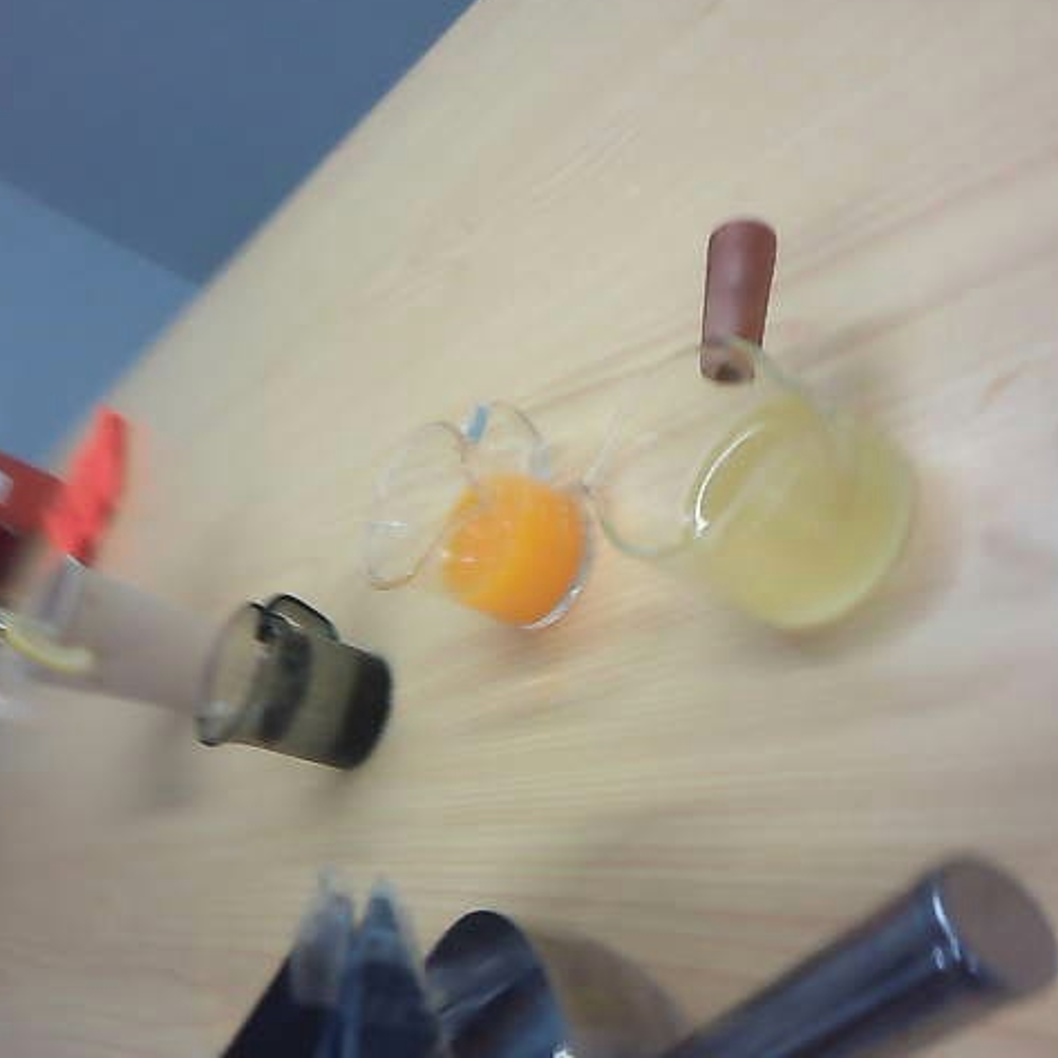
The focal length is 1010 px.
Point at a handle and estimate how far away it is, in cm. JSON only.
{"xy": [743, 242], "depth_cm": 27.9}
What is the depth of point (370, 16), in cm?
184.7
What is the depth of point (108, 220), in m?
2.604
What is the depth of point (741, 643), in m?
0.284
